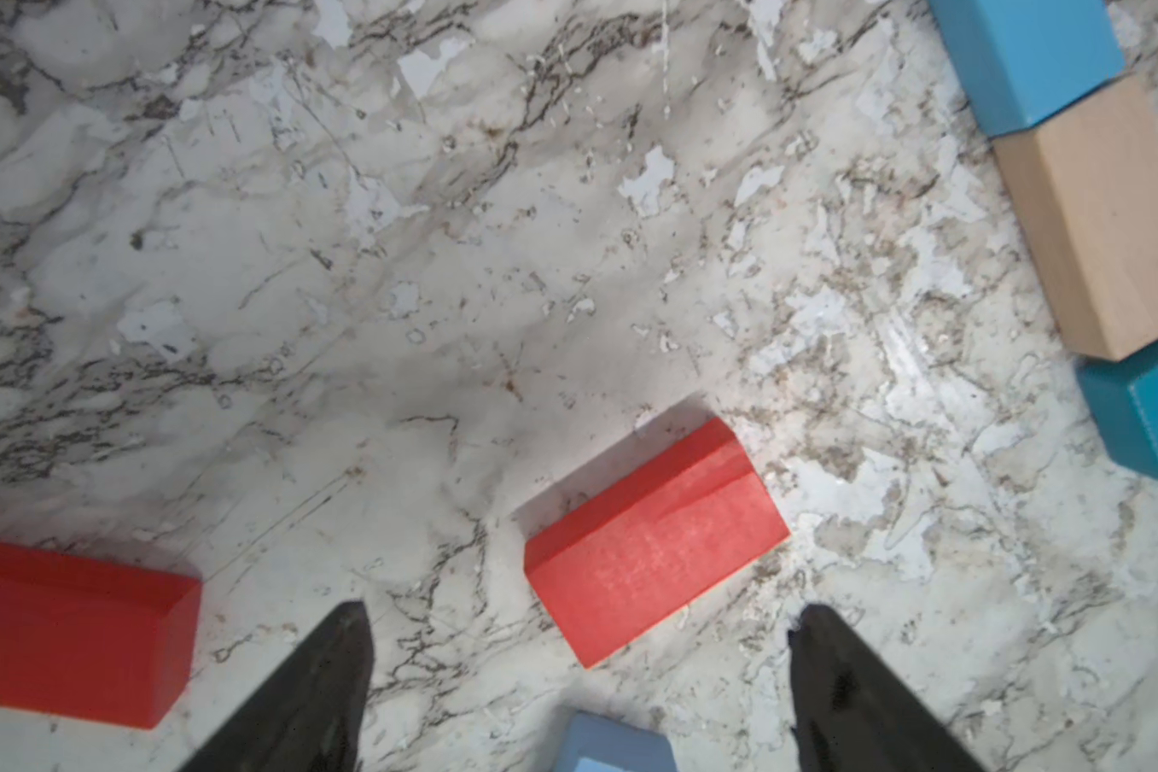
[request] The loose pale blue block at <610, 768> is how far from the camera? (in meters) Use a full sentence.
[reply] The distance between the lens and the loose pale blue block at <610, 768> is 0.145 meters.
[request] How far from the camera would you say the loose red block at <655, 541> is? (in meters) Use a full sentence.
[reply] The distance from the camera to the loose red block at <655, 541> comes out to 0.141 meters.
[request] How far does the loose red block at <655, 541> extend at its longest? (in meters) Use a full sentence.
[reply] Based on the photo, the length of the loose red block at <655, 541> is estimated at 0.060 meters.
